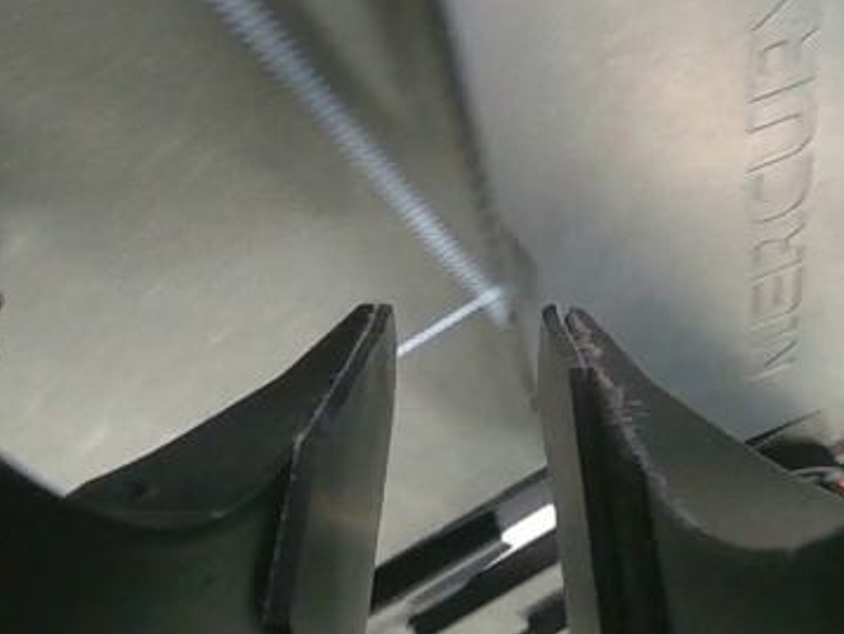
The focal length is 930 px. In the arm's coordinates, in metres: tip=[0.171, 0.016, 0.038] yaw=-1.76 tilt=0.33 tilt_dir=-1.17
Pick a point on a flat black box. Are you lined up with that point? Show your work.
Flat black box: pixel (741, 31)
Going straight down, the gripper lands at: (425, 215)
Gap right in the picture ≈ 0.044 m
Gap up in the picture ≈ 0.044 m
Picture right, in the arm's axes = (cos(yaw), sin(yaw)) = (cos(-1.76), sin(-1.76)) = (-0.188, -0.982)
Picture up, in the arm's axes = (-sin(yaw), cos(yaw)) = (0.982, -0.188)
Move = gap right × picture right + gap up × picture up = 0.044 × (-0.188, -0.982) + 0.044 × (0.982, -0.188) = (0.035, -0.051) m
Target = tip + move = (0.171, 0.016) + (0.035, -0.051) = (0.206, -0.035) m
Length of the move = √(0.035² + (-0.051)²) = 0.062 m
Lined up (within 0.02 m)? 0.062 ≥ 0.02, so no
